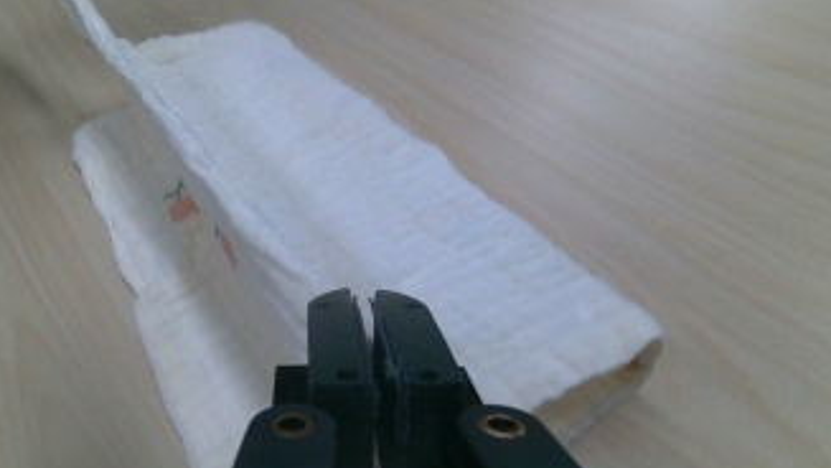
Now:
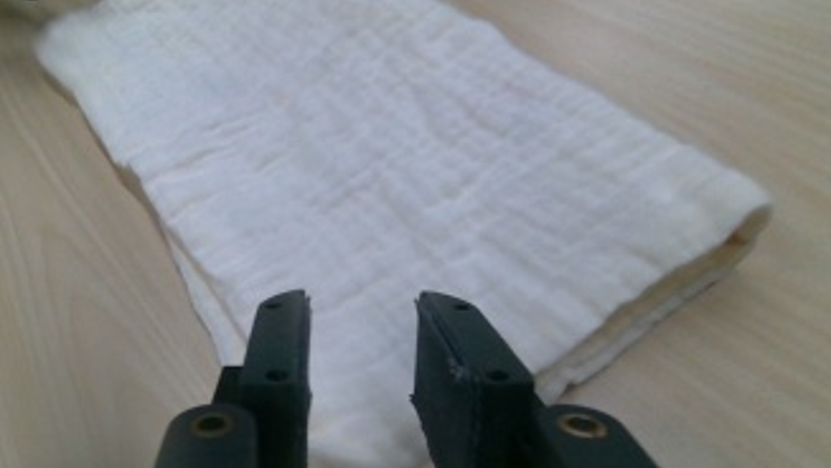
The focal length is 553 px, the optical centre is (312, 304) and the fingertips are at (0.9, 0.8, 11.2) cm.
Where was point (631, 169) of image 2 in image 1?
[555, 288]
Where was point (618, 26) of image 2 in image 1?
[550, 159]
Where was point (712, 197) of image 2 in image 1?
[621, 322]
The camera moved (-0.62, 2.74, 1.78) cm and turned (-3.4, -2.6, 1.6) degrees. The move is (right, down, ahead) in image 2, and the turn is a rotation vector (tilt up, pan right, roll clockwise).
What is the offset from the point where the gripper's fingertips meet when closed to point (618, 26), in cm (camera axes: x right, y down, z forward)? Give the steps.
In image 1: (550, 159)
Lens distortion: small
Without the rotation = (550, 159) rotated by (3.4, 2.6, -1.6) degrees = (580, 113)
Disparity in y = 113 - 26 = 87 px
Pixels from centre = 113 - 304 = -191 px
Depth = (focal length * move down - pixels from centre * move ahead) / disparity = (553 * 2.74 - (-191) * 1.78) / 87 = (1515.22 - (-339.98)) / 87 = 1855.2 / 87 = 21.3 cm
Right of the camera ≈ 11.9 cm
Down from the camera ≈ -10.8 cm
Offset = (right, down, depth) - fingertips = (11.9, -10.8, 21.3) - (0.9, 0.8, 11.2) = (11.0, -11.6, 10.1) cm
Between the fingers? no
